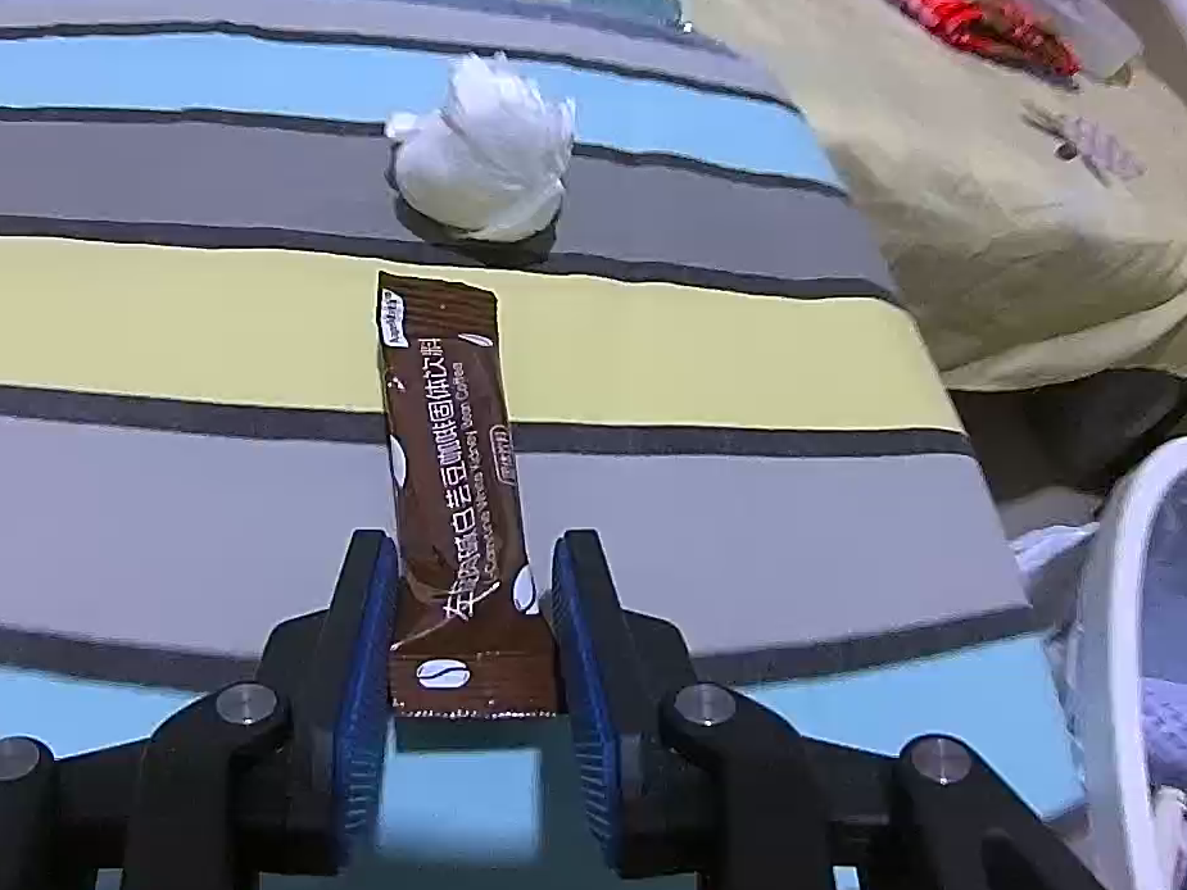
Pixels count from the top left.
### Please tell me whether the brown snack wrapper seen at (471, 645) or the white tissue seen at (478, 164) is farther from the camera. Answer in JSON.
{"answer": "white tissue"}

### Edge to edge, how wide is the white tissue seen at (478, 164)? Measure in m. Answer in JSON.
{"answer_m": 0.037}

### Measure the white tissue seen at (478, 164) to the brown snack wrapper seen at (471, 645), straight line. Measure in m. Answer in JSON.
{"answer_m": 0.105}

